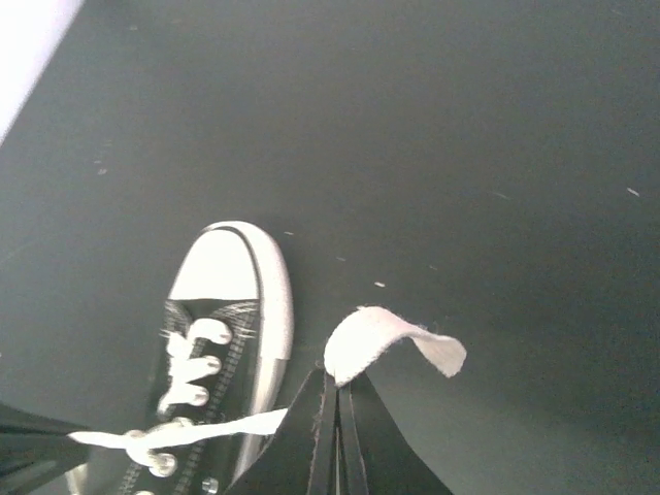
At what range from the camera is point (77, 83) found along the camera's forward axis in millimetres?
532

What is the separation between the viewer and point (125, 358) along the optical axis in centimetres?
30.3

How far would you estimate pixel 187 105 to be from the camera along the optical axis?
396 millimetres

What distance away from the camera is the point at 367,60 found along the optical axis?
0.311 metres

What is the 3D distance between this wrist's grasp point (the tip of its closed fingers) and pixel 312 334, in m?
0.150

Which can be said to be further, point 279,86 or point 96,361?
point 279,86

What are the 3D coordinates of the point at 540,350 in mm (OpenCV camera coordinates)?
(102, 48, 189)

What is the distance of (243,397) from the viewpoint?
0.696 feet

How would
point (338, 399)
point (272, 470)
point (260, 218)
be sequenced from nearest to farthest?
point (272, 470), point (338, 399), point (260, 218)

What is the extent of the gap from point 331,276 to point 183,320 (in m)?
0.092

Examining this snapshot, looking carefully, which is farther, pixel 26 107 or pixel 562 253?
pixel 26 107

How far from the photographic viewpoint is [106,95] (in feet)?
1.577

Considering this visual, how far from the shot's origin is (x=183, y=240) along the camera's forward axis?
0.324 m

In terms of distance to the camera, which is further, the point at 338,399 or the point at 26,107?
the point at 26,107

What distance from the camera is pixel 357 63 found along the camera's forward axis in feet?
1.032

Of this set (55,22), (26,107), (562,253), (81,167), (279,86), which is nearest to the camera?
(562,253)

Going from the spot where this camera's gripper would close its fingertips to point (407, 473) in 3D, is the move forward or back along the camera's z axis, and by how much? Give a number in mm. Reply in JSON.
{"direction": "back", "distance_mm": 44}

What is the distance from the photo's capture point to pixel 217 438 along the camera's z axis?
0.199 metres

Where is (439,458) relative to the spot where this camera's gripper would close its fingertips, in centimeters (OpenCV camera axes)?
(5.2, 6.7, 9.5)

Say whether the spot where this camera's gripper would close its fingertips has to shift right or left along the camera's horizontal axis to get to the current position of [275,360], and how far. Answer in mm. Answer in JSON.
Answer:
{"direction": "left", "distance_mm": 31}

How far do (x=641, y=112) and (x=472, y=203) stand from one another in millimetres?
96

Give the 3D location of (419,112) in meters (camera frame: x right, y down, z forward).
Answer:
(0.063, -0.091, 0.271)

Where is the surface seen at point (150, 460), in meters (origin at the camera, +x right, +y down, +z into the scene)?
(-0.081, 0.097, 0.184)

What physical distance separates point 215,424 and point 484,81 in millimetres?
258

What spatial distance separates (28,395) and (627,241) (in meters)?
0.439

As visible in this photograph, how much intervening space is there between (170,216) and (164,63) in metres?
0.214

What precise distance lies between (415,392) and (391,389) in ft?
0.042
